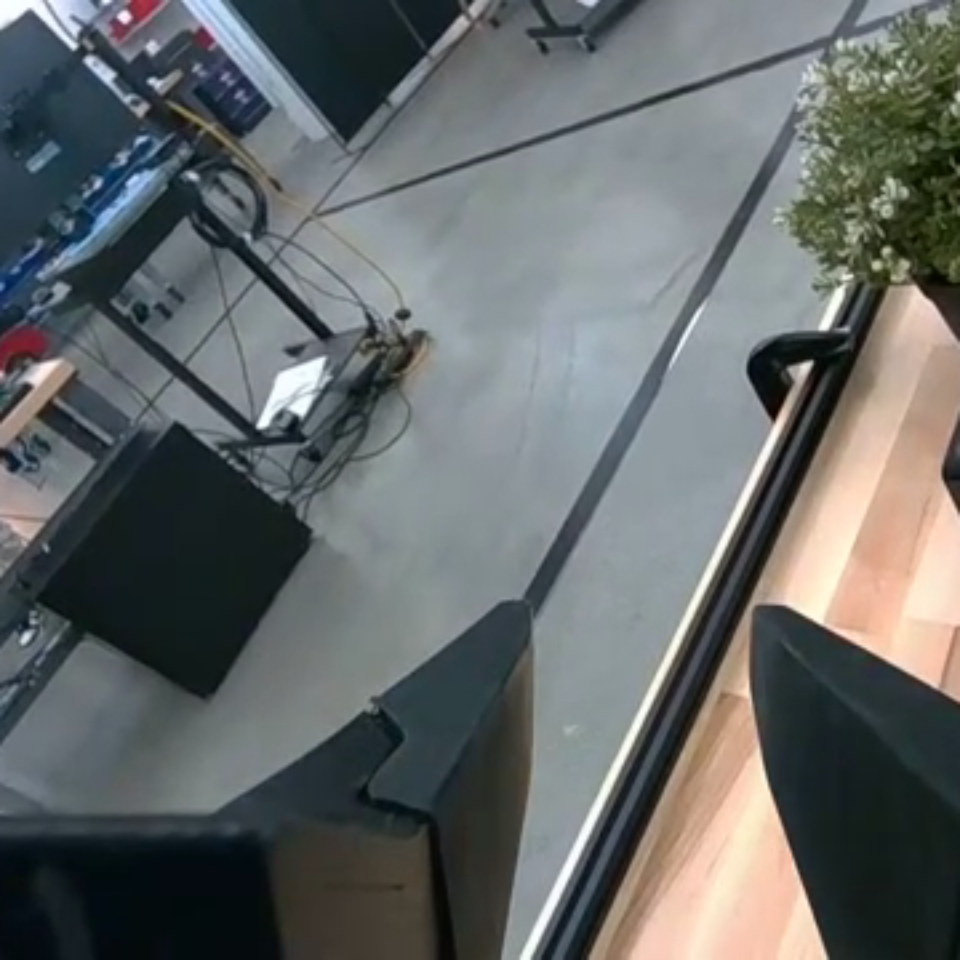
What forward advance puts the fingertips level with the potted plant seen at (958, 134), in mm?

353 millimeters.

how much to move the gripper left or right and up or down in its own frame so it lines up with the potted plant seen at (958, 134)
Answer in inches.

Right by 7.0 inches, up by 2.9 inches.

